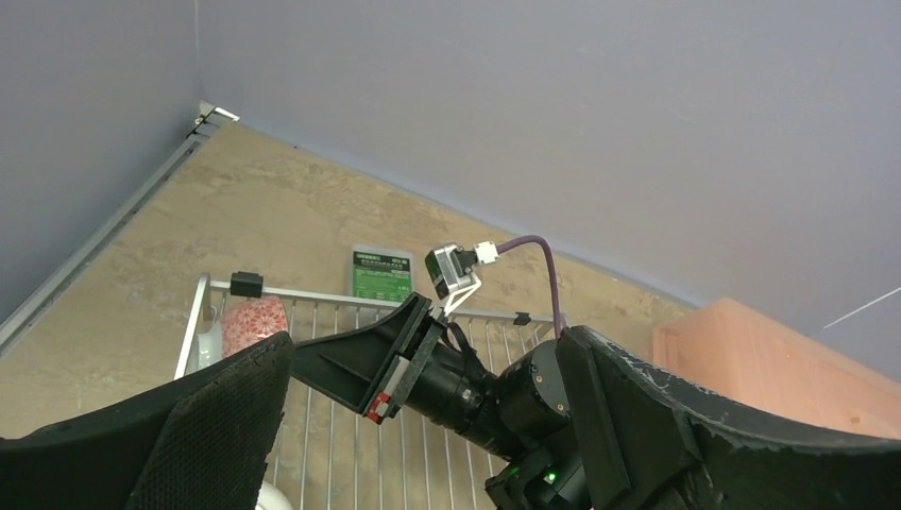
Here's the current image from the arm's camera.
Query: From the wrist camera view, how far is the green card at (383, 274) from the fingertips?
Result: 43.7 cm, roughly.
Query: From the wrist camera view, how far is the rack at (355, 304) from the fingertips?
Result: 39.0 cm, roughly.
